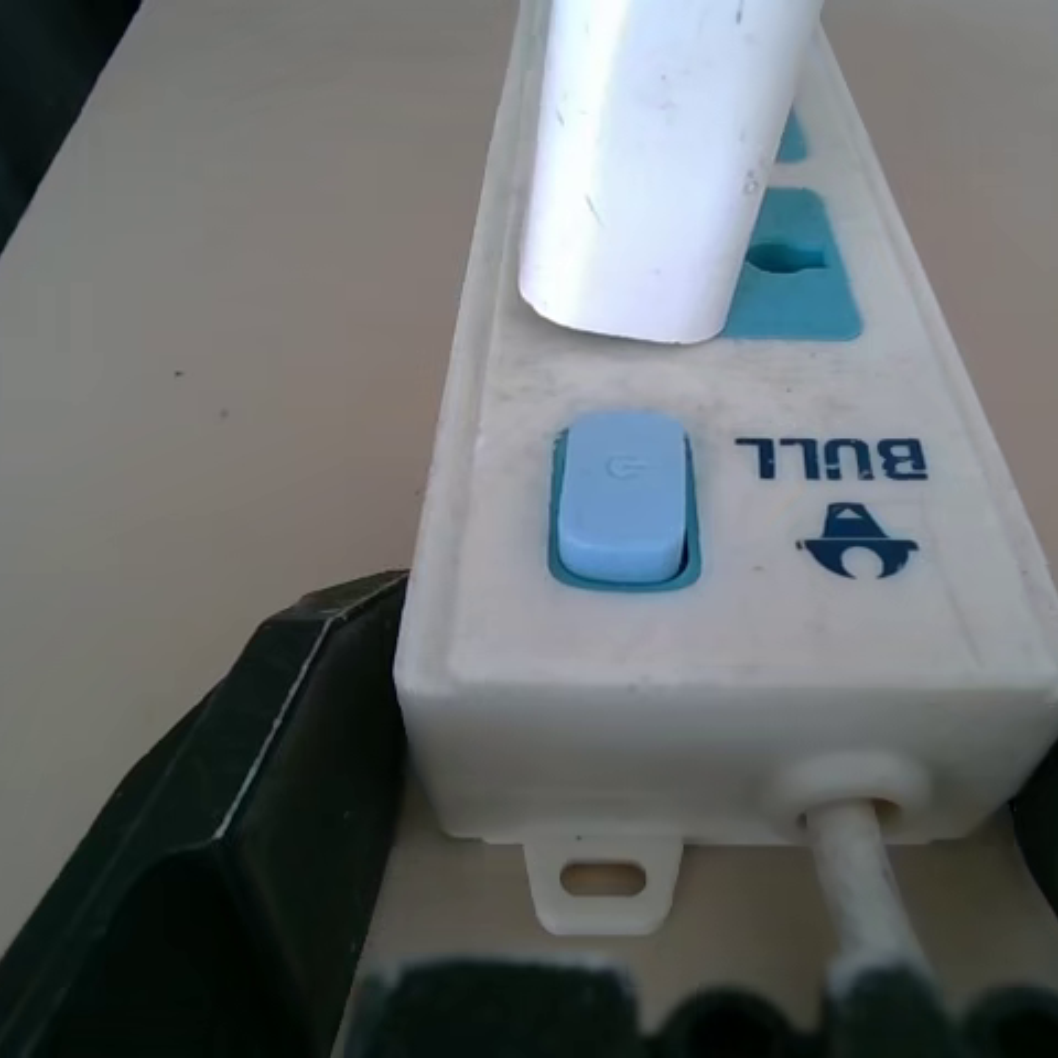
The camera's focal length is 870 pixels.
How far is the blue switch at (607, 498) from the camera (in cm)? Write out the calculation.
Actual span ≈ 1.1 cm
Endpoints: (556, 498), (688, 498)
Span in pixels = 688 - 556 = 132 px
Distance = focal length × actual span / span in pixels = 870 × 1.1 / 132 = 7.3 cm
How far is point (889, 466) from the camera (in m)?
0.08
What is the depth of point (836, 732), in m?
0.07
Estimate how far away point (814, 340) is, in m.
0.10
